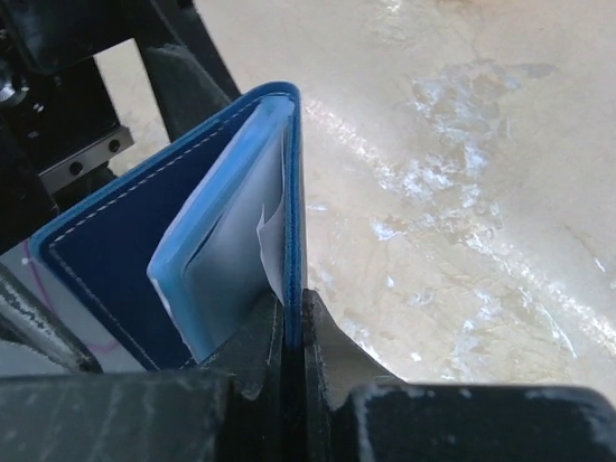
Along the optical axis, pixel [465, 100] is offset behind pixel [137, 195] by two hundred sixty-seven millimetres.
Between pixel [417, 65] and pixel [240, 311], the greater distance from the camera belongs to pixel [417, 65].
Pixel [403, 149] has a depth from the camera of four hundred eleven millimetres.
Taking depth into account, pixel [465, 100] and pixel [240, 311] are three hundred forty-seven millimetres apart.
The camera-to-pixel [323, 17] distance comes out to four hundred forty-nine millimetres.
